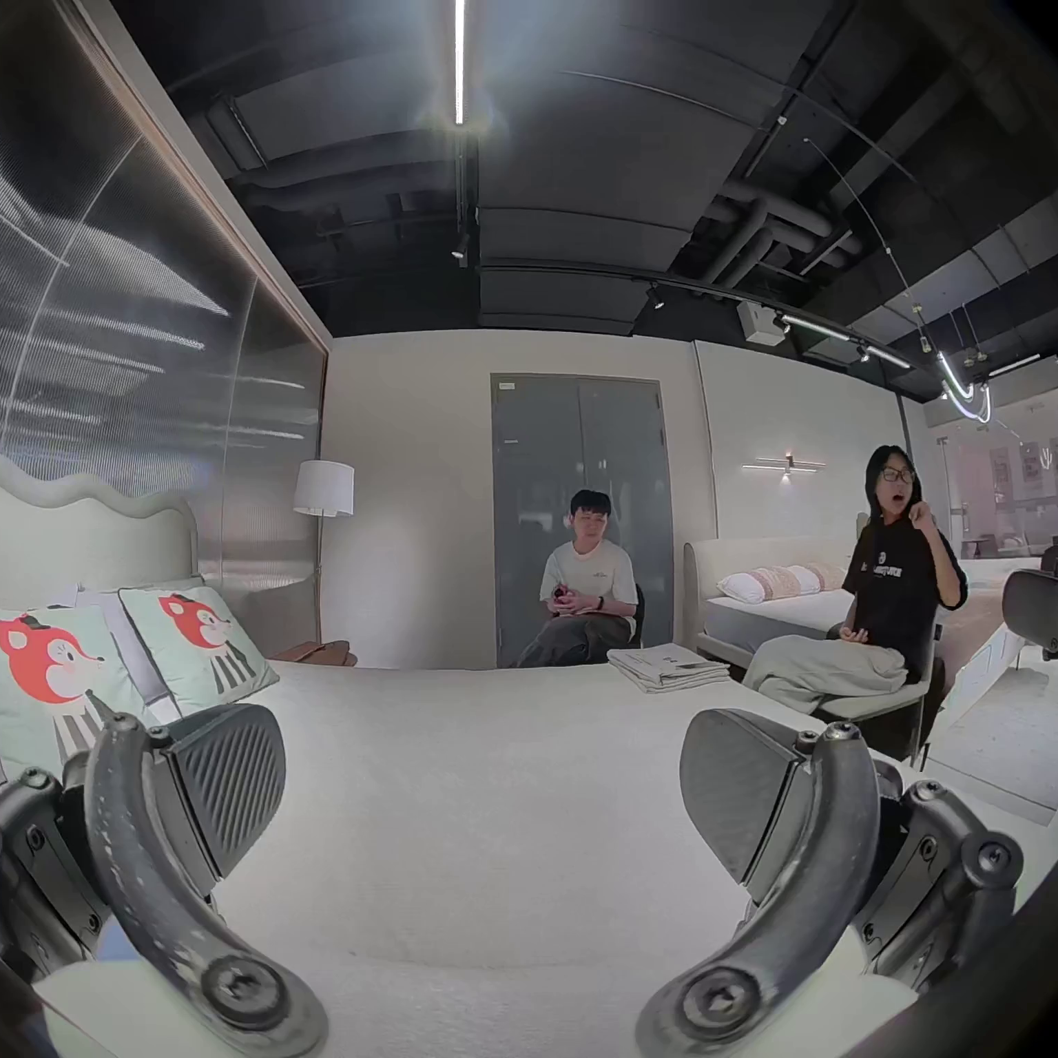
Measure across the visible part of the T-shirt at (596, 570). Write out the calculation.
Real size ≈ 46.2 cm
Edge pixels: (544, 568), (632, 572)
Size in the image = √((632 - 544)² + (572 - 568)²) = 88 px
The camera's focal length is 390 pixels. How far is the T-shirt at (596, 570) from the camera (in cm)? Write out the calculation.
Depth = focal length · real size / size in the image = 390 · 46.2 / 88 = 204.8 cm
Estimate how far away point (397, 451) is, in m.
2.930
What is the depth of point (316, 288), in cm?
307.2
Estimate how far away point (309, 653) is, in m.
1.740
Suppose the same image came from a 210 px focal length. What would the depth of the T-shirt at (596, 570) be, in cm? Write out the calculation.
Depth = focal length · real size / size in the image = 210 · 46.2 / 88 = 110.2 cm
